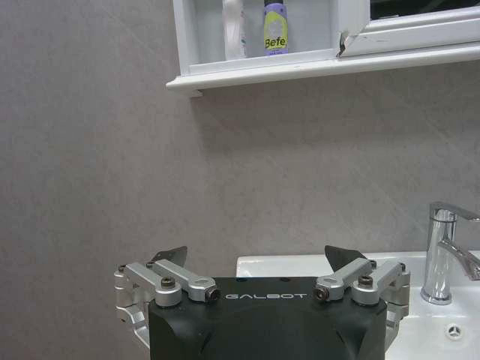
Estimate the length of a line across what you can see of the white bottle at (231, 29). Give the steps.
Real size ≈ 3.7 cm
Edge pixels: (223, 30), (243, 29)
Size in pixels = √((243 − 223)² + (30 − 29)²) = 20 px
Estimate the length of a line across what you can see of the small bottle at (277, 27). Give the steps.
Real size ≈ 4.2 cm
Edge pixels: (264, 27), (287, 27)
Size in pixels = 287 − 264 = 23 px
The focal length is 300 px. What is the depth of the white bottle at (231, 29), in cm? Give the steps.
Distance = focal length × real size / size in pixels = 300 × 3.7 / 20 = 55.5 cm
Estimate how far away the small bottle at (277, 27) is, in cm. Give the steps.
Distance = focal length × real size / size in pixels = 300 × 4.2 / 23 = 54.8 cm
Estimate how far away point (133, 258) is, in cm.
72.4
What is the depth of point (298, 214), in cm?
64.5
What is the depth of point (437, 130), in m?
0.575
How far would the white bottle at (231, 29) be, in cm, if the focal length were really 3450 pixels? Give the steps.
Distance = focal length × real size / size in pixels = 3450 × 3.7 / 20 = 638.2 cm
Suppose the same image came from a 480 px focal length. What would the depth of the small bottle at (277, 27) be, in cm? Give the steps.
Distance = focal length × real size / size in pixels = 480 × 4.2 / 23 = 87.7 cm
